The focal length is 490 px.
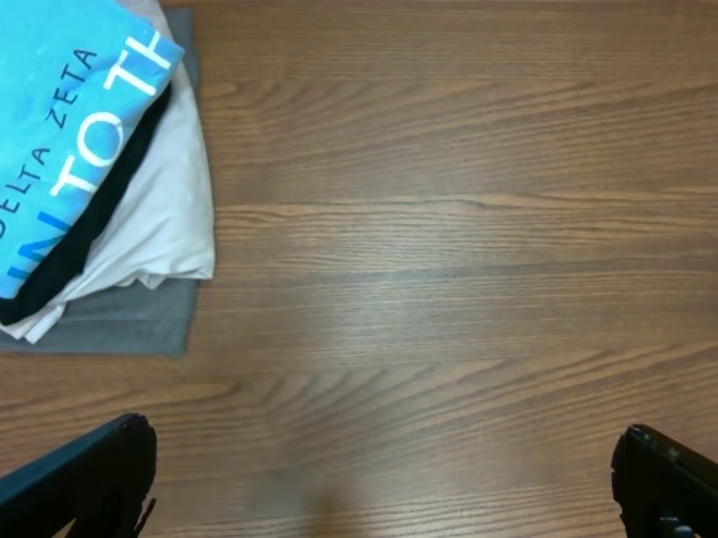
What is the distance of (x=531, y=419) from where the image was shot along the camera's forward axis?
456 mm

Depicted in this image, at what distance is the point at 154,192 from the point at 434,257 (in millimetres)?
253

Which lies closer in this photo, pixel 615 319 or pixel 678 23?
pixel 615 319

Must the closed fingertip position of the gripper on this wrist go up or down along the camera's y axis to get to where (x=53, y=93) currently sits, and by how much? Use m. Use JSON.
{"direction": "up", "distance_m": 0.153}

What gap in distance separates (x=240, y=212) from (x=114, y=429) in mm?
392

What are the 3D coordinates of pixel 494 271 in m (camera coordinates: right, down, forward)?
(0.134, 0.002, 0.472)

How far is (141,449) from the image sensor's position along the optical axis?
3.70 inches

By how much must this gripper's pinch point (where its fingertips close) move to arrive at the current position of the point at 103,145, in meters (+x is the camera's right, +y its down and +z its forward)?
(-0.186, -0.122, 0.261)

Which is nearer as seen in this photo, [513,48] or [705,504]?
[705,504]

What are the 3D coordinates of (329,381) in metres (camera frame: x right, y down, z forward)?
(-0.026, 0.104, 0.449)

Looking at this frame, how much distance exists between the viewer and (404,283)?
0.47 metres

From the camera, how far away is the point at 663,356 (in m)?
0.47

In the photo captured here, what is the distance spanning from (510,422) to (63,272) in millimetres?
403

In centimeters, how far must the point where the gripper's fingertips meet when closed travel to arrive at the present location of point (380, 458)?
37.5

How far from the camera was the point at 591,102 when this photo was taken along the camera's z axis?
0.50 metres

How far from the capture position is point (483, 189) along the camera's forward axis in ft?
1.58

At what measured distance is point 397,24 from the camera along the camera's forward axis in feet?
1.63

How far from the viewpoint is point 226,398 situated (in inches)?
17.38

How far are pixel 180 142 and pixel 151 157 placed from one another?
0.087 ft

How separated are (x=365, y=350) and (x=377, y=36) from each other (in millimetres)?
316

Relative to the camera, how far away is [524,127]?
1.618 feet

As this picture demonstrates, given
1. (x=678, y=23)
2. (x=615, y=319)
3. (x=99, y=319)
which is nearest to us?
(x=99, y=319)

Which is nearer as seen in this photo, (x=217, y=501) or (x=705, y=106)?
(x=217, y=501)

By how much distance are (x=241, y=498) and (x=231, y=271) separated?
0.662ft

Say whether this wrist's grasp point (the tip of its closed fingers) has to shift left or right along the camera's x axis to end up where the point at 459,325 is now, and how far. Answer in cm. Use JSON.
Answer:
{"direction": "right", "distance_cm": 9.3}

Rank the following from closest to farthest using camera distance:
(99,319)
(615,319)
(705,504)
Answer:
(705,504) → (99,319) → (615,319)

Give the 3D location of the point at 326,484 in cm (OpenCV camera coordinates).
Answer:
(-2.8, 19.4, 43.7)
